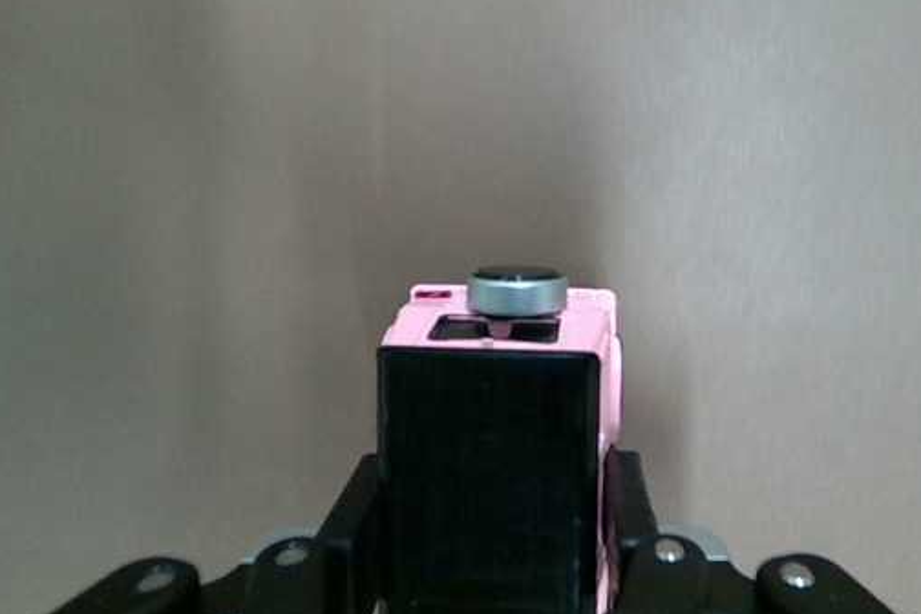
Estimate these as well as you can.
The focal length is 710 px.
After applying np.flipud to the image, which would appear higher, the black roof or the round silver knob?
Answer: The black roof
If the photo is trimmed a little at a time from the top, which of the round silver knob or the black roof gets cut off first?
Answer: The round silver knob
